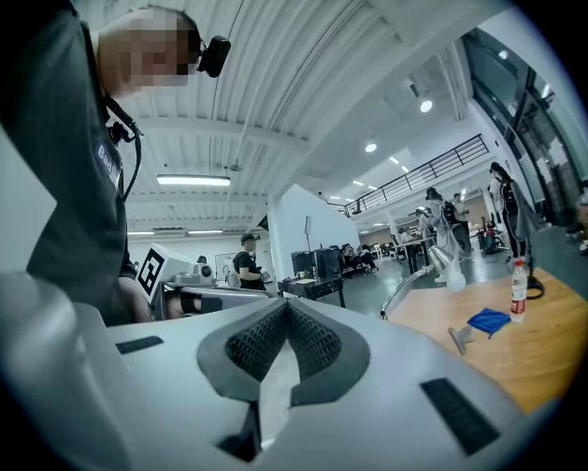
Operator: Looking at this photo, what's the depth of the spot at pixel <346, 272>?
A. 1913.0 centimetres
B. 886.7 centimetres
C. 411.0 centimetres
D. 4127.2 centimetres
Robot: C
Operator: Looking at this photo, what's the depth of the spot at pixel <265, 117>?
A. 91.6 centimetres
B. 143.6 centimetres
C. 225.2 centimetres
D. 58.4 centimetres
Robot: B
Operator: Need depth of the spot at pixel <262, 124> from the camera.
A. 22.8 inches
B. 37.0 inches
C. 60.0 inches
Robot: C
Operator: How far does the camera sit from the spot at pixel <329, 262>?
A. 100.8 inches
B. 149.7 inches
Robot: B
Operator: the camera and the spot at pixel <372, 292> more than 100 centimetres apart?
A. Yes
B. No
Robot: A
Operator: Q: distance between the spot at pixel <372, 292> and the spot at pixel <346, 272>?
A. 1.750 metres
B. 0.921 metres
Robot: A
